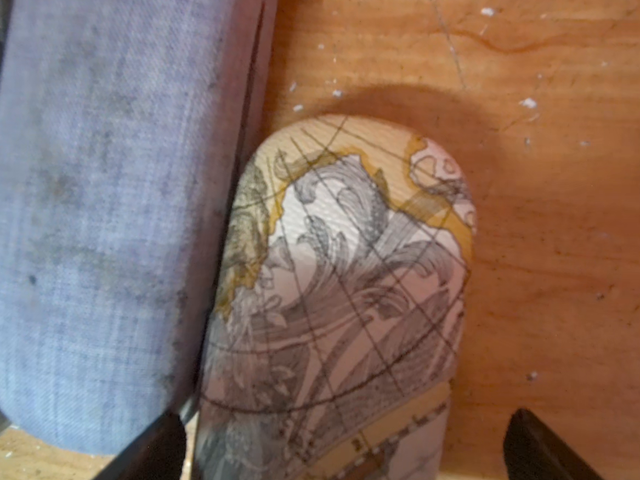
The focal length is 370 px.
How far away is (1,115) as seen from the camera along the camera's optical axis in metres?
0.091

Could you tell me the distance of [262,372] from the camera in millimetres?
83

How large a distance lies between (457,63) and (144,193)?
3.57 inches

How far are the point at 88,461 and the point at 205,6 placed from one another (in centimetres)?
14.4

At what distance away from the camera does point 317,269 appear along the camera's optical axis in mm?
83

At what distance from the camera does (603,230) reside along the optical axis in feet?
0.330

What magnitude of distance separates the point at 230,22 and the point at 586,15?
9.8cm

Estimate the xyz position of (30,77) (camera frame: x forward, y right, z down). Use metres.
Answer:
(0.089, -0.066, -0.035)

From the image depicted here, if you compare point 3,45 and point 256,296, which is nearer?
point 256,296

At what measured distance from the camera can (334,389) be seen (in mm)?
80

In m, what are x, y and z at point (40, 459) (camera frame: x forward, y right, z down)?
(0.143, -0.098, 0.072)

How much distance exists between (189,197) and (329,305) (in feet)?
0.134

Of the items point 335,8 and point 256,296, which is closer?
point 256,296

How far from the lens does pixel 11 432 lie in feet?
0.471

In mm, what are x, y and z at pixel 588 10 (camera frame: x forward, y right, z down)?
(96, 76, -61)

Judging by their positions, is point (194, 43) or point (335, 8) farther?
point (335, 8)

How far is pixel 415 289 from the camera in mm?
80

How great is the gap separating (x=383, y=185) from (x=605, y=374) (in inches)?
3.45

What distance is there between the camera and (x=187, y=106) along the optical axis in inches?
3.42

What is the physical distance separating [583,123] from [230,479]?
0.407 ft

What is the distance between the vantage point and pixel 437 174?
8.3 cm
